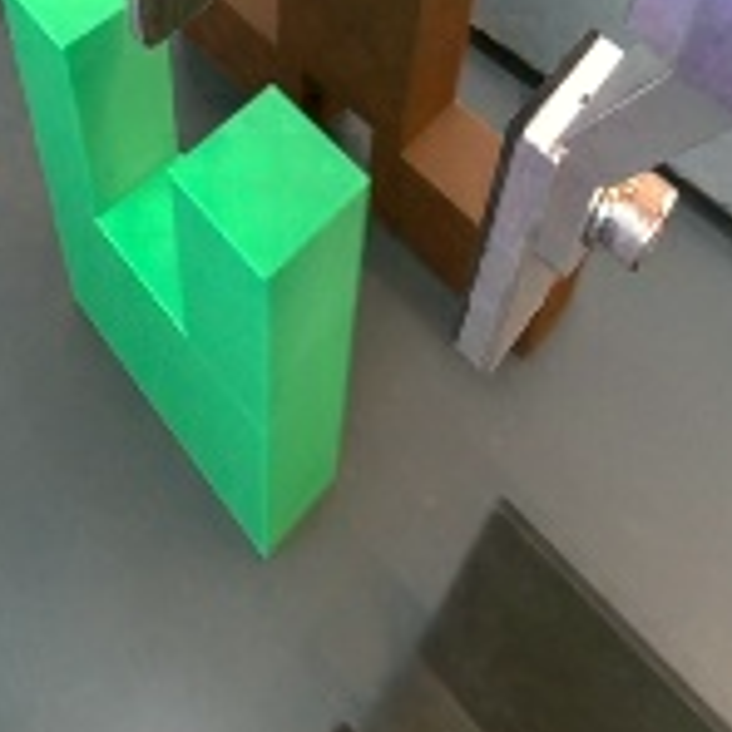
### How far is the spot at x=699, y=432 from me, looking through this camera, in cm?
26.7

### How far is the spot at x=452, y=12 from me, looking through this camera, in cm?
24.2

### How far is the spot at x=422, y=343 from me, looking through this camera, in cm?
27.0

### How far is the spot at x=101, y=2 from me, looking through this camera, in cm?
17.9

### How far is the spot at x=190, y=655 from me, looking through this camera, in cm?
21.6

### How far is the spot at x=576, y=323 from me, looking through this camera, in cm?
28.0

